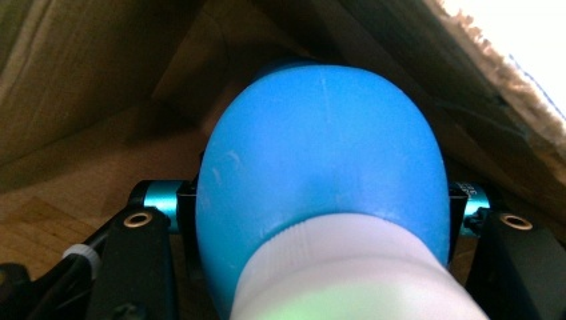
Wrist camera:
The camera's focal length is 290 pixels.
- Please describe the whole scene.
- A rounded blue object with a pale, ridged part at the front fills the middle of the view, with black gripper parts on either side. Brown cardboard surfaces surround it, and the upper right corner is very bright.
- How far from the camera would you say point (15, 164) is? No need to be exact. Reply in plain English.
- 0.08 m from the camera.
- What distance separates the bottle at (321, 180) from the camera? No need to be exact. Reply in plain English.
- Around 0.06 m.
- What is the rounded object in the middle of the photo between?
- The two gripper fingers.
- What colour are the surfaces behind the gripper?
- They are brown.
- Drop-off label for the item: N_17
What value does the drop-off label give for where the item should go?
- The drop-off label gives N_17.
